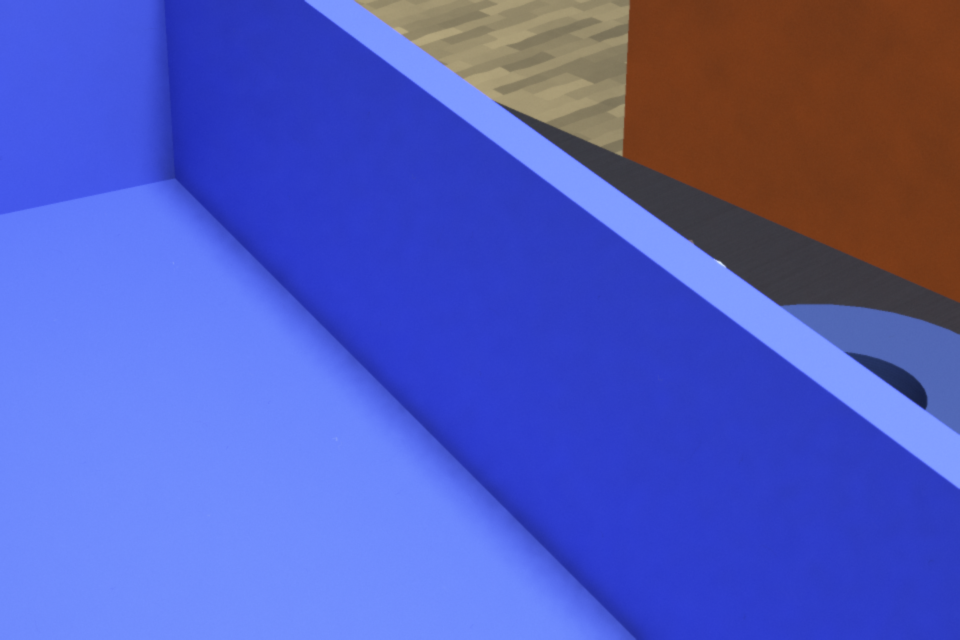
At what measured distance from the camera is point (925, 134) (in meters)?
0.80

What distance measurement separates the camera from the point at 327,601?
38.5 cm

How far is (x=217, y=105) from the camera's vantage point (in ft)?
1.64

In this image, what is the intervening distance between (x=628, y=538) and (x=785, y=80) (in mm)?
501

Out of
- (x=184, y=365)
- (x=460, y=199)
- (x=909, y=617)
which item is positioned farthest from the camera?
(x=184, y=365)

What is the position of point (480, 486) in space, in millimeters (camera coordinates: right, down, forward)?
(0, 32, 418)

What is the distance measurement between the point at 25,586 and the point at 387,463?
75mm

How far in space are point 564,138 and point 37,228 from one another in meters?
0.14

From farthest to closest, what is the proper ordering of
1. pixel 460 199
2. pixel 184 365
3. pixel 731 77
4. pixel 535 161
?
pixel 731 77
pixel 184 365
pixel 460 199
pixel 535 161

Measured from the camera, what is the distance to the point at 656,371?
349 millimetres

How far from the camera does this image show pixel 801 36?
0.83 m

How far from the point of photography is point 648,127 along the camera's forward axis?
911 millimetres

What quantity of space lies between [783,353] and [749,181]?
1.860 ft

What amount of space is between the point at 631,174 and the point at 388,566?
0.598 feet

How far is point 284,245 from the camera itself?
1.579 feet

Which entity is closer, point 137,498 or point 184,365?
point 137,498

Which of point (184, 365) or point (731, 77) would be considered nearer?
point (184, 365)

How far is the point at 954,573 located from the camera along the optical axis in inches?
11.47

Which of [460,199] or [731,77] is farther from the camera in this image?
[731,77]

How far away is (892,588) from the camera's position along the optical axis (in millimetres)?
305

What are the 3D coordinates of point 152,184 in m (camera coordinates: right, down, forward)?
(-0.079, -0.033, 0.533)

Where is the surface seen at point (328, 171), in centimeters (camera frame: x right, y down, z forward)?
(-3.1, -3.0, 45.0)

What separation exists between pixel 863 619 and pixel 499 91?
1896 millimetres
